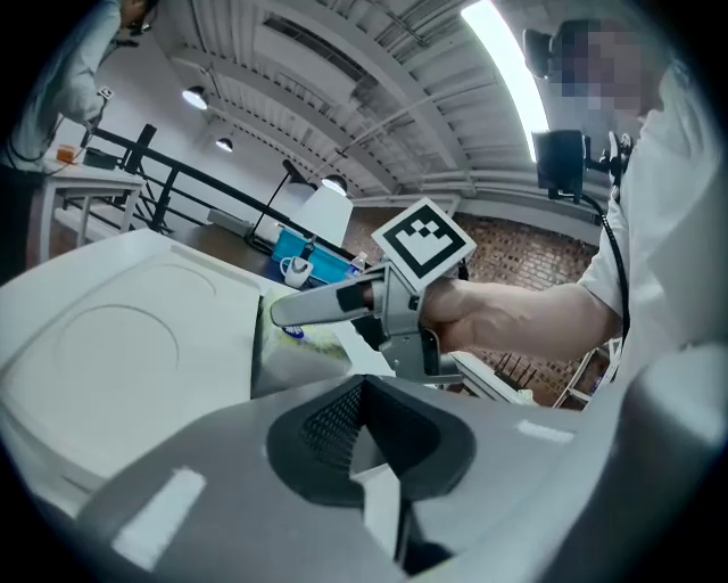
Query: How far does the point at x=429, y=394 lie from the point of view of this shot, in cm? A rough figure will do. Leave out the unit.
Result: 8
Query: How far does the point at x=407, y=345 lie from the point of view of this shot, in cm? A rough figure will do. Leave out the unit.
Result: 14
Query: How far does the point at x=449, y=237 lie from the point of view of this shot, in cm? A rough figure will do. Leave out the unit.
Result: 13
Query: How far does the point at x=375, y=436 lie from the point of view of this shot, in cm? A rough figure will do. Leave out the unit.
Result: 9
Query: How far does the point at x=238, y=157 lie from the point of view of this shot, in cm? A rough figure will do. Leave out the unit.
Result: 350
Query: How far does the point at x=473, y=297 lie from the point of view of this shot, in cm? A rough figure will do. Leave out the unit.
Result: 13
